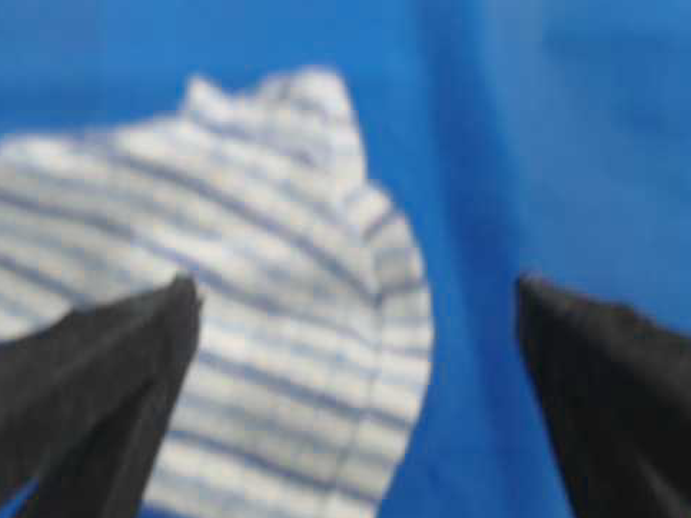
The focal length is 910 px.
- the surface at column 560, row 93 range from camera: 40.8 cm
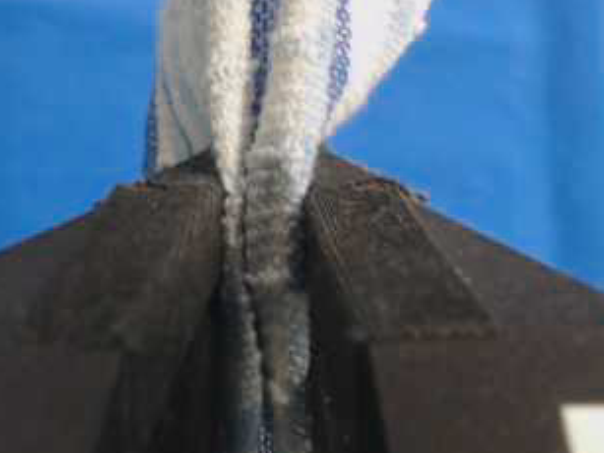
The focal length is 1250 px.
- the surface at column 58, row 46 range from camera: 57.8 cm
